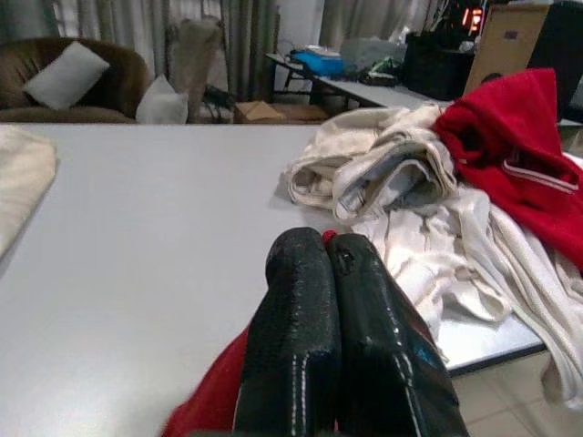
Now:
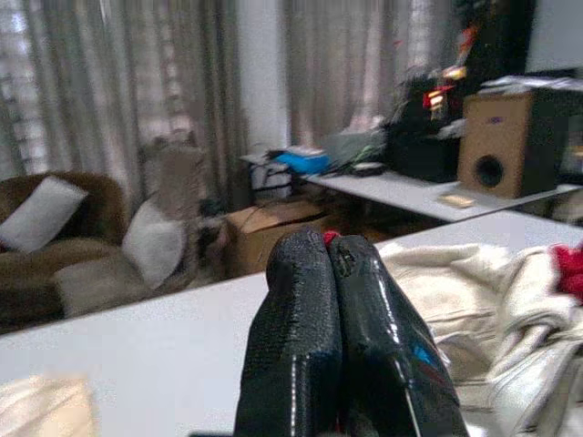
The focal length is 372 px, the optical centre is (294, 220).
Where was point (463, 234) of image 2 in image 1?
hidden
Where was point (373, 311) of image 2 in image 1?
on the gripper
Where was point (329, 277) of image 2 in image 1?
on the gripper
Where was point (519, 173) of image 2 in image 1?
hidden
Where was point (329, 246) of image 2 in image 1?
on the gripper
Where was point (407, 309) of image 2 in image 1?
on the gripper
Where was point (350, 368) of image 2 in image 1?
on the gripper
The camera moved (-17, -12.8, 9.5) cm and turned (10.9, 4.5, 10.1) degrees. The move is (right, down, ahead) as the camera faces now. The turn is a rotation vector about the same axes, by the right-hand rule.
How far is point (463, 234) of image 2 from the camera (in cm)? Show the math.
Same point in image 1: hidden, so can't triangulate
Depth ≈ 92.1 cm
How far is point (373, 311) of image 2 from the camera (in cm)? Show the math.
Same point in image 1: it moves with the camera, so can't triangulate
Depth ≈ 6.4 cm
